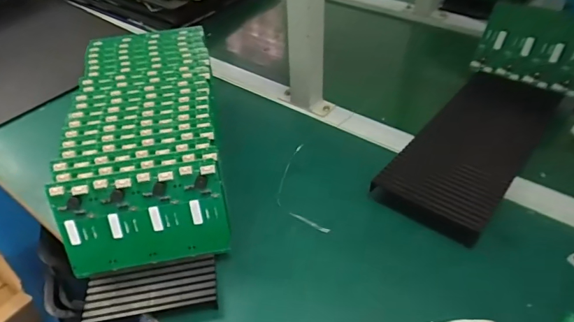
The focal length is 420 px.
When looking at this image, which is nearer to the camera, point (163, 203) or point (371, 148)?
point (163, 203)

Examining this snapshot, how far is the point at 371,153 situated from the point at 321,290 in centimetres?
22.6

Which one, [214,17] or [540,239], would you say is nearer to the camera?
[540,239]

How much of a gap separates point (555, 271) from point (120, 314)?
0.49 meters

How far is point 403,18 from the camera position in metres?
1.04

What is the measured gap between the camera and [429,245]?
1.726 ft

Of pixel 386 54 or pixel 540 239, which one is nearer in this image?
pixel 540 239

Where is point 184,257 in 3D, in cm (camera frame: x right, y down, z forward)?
(-12.1, 11.5, 49.4)

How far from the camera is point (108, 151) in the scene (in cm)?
48.9

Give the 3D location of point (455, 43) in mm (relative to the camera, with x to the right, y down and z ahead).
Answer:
(374, -260, 946)

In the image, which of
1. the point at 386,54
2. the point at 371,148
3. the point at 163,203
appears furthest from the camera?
the point at 386,54

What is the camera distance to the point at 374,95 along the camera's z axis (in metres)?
1.15

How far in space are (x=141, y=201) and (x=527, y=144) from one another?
651 mm

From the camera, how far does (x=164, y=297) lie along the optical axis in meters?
0.46

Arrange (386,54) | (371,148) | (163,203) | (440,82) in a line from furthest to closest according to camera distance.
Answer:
(386,54) → (440,82) → (371,148) → (163,203)

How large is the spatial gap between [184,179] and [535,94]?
0.64 metres

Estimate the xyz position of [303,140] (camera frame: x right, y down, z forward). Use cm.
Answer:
(2.5, -3.3, 66.9)

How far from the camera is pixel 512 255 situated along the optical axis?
1.734 ft

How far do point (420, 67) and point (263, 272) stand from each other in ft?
2.39

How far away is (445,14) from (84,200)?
33.58 inches

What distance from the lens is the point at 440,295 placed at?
18.66 inches

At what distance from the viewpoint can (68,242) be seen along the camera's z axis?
1.536 ft

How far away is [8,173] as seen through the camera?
2.457 feet
